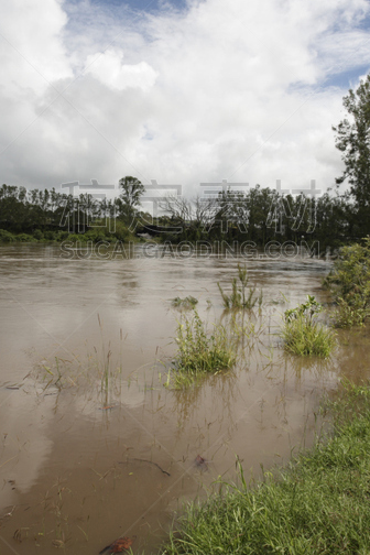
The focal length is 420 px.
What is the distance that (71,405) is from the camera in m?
4.87

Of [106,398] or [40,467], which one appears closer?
[40,467]

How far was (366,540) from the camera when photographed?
2.35 metres

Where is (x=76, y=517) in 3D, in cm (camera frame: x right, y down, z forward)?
(-73, 159, 307)

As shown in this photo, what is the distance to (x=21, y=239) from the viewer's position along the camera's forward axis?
48132mm

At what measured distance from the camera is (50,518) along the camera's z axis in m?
3.05

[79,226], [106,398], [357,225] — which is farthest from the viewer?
[79,226]

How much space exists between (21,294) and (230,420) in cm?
970

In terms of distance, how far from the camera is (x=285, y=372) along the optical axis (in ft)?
20.1

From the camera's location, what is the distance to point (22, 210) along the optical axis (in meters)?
52.4

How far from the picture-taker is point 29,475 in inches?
140

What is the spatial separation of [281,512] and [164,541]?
75cm

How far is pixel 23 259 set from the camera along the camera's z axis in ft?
83.7

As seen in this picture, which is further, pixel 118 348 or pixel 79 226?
pixel 79 226

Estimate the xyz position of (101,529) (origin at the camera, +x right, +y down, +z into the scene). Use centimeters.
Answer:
(-54, 161, 295)

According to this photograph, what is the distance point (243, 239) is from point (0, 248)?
87.5ft

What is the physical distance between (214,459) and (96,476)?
992 mm

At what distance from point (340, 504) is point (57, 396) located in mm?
3442

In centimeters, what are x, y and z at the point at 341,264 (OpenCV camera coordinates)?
(393, -36, 1043)

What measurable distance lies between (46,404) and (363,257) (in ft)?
25.6

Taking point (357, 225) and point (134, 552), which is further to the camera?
point (357, 225)

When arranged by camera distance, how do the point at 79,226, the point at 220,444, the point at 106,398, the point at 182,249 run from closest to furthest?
the point at 220,444
the point at 106,398
the point at 182,249
the point at 79,226

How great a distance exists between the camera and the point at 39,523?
3.00 m
